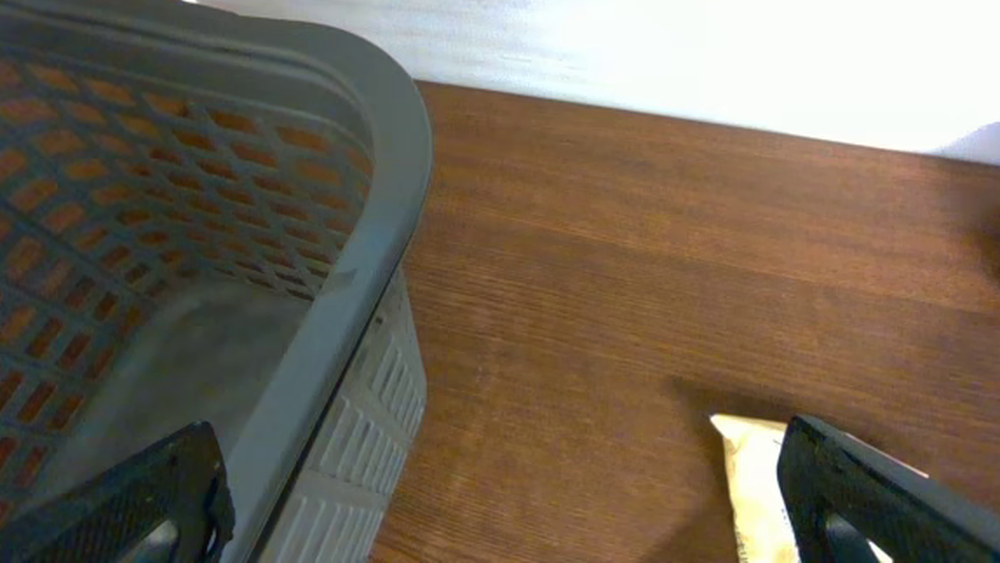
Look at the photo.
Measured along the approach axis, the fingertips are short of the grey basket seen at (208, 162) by 0.21 metres.
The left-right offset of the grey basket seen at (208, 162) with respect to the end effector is 0.15 metres to the left.
